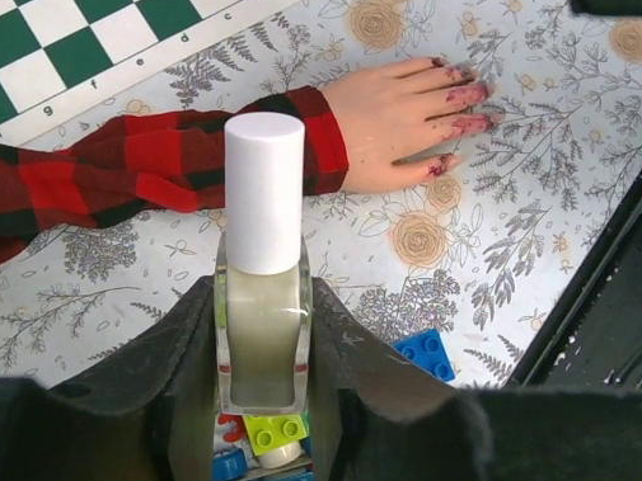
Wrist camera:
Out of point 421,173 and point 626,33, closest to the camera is point 421,173.
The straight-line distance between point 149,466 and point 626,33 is 53.2 centimeters.
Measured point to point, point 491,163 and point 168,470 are 39.4 centimeters apart.
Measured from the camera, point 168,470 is 7.1 centimeters away.
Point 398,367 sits 9.0 centimeters from the camera.
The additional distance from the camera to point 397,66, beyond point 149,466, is 32.7 centimeters.
